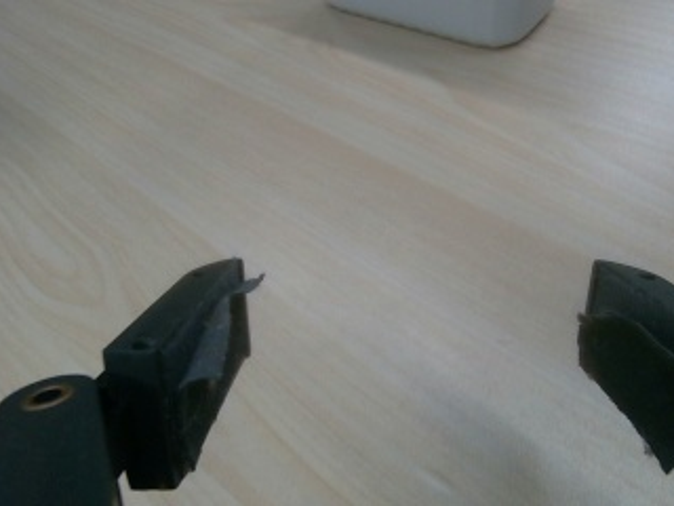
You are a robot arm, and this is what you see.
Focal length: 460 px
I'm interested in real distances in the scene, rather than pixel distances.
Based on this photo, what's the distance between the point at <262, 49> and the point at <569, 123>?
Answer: ~18.9 centimetres
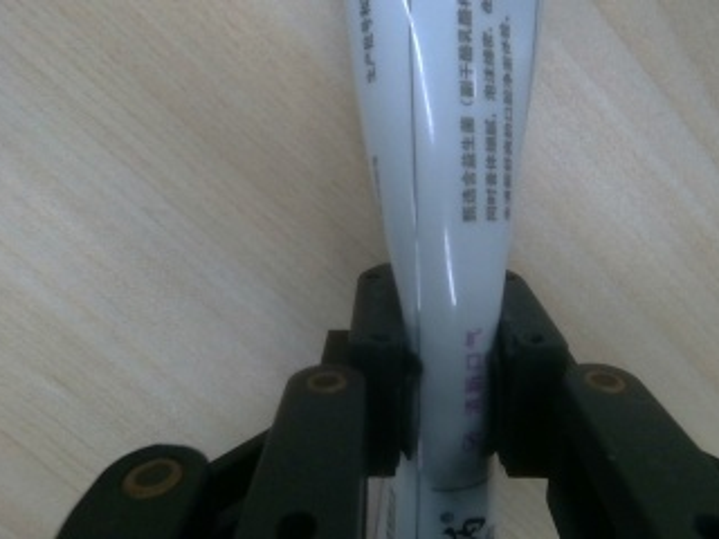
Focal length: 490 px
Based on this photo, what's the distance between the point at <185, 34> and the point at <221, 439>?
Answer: ~9.8 centimetres
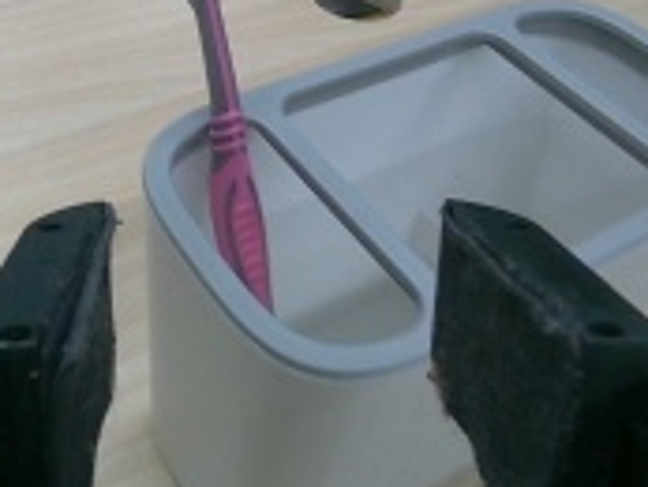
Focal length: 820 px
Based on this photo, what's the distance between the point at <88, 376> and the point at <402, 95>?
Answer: ~15.9 centimetres
